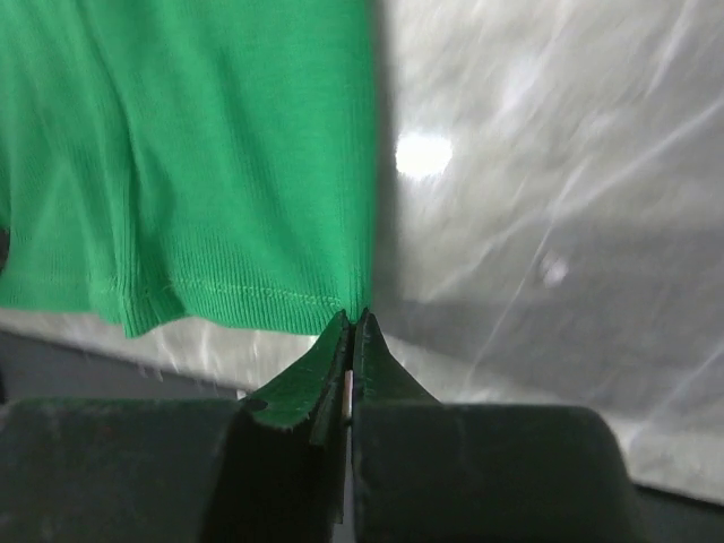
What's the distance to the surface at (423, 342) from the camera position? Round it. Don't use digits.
Fifteen centimetres
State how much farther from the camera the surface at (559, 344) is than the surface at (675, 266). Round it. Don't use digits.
Two centimetres
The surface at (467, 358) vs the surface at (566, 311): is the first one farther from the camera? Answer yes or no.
Yes
